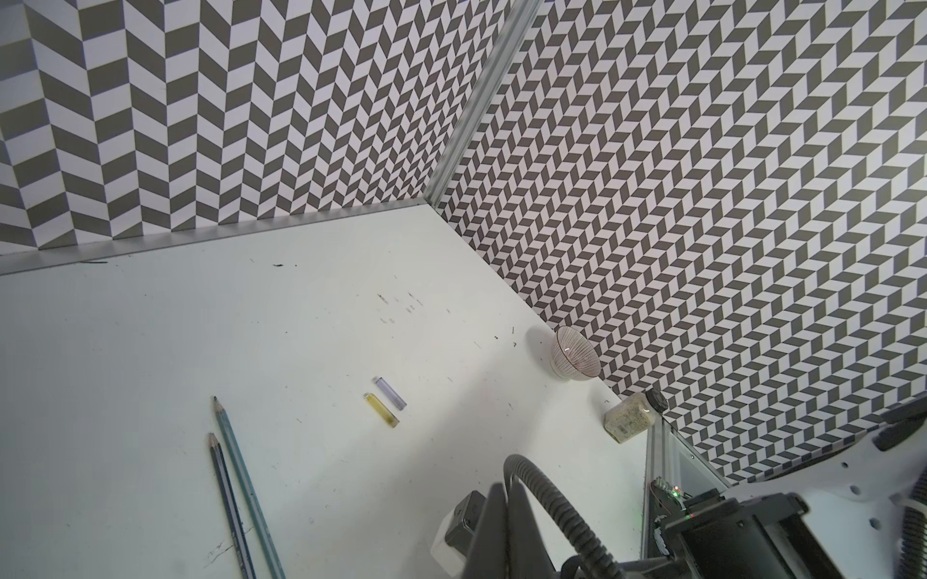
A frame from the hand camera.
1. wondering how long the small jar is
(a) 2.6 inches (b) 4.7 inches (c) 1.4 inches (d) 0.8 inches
b
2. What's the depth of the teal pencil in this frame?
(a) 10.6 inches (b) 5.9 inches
a
